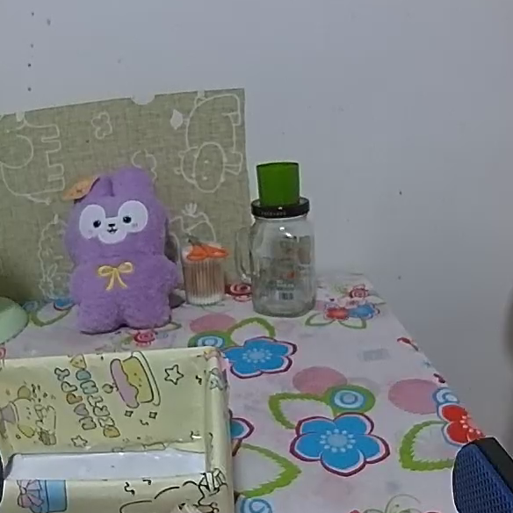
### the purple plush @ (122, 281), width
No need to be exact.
5 inches

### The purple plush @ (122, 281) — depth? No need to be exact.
25 inches

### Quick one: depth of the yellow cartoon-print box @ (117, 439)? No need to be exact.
16 inches

